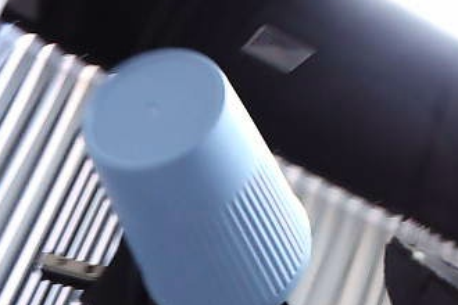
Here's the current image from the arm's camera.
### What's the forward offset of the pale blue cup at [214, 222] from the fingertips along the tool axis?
10.3 cm in the pointing direction.

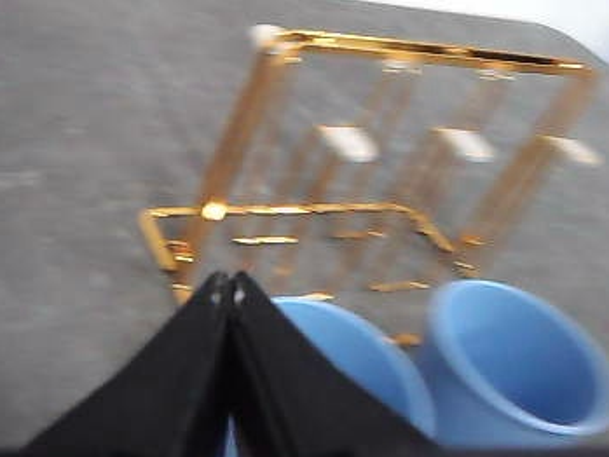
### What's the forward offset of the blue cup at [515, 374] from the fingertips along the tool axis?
21.3 cm in the pointing direction.

